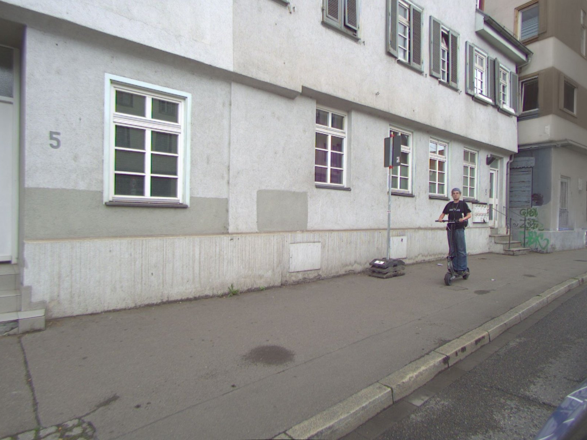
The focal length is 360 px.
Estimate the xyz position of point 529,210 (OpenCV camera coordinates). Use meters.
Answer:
(8.97, -0.34, 14.05)

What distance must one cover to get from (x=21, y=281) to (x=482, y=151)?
12887 mm

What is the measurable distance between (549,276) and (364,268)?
4109 mm

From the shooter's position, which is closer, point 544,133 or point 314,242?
point 314,242

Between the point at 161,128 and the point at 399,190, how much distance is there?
20.3 feet

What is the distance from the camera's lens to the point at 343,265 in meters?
7.74

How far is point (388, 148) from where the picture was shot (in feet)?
26.3

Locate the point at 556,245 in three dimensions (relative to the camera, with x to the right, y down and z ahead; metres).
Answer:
(9.53, 0.90, 13.42)

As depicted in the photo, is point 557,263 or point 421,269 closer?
point 421,269

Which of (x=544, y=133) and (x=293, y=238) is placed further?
(x=544, y=133)

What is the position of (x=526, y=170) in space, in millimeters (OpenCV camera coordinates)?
(8944, -1832, 14166)

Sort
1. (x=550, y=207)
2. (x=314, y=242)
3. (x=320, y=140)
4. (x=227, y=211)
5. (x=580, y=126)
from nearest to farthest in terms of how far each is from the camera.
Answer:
1. (x=227, y=211)
2. (x=314, y=242)
3. (x=320, y=140)
4. (x=550, y=207)
5. (x=580, y=126)

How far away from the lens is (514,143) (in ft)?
43.9

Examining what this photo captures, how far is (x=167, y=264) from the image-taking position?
5201 mm

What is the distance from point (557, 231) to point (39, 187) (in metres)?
15.6

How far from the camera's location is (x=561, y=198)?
1395 cm

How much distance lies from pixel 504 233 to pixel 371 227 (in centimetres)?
717

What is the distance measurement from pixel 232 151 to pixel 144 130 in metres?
1.41

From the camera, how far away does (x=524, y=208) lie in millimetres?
14215

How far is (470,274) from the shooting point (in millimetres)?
7761

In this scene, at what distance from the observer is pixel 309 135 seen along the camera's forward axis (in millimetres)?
7187

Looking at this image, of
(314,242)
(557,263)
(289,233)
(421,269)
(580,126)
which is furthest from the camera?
(580,126)

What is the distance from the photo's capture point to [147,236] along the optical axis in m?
5.09
